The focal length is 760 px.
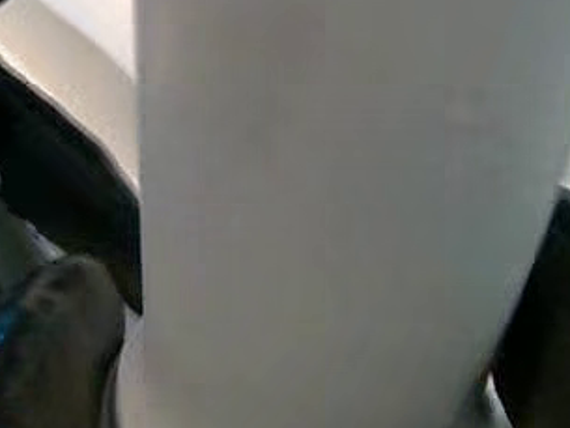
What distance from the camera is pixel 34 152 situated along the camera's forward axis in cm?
14.1

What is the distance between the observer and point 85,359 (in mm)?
72

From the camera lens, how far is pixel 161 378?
0.07 metres

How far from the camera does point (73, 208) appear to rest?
0.467 ft

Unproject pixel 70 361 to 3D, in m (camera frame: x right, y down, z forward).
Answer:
(-0.020, 0.014, 0.069)

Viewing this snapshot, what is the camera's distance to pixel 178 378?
7.0 cm

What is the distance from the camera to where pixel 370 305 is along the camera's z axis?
6.4cm

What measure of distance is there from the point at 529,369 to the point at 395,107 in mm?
29

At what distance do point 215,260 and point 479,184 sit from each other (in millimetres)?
22

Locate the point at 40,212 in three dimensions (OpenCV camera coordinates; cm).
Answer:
(-4.8, 0.0, 14.5)

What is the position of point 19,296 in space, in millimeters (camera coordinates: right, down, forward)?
(-26, 8, 73)

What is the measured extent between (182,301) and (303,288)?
1.1 cm

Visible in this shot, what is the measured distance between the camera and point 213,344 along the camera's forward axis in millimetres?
66

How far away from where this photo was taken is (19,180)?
0.14 m

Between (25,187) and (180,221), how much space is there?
0.09m

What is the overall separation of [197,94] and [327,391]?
0.095 ft

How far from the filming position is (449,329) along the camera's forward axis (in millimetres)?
68

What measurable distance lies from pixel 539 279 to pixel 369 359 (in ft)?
0.06
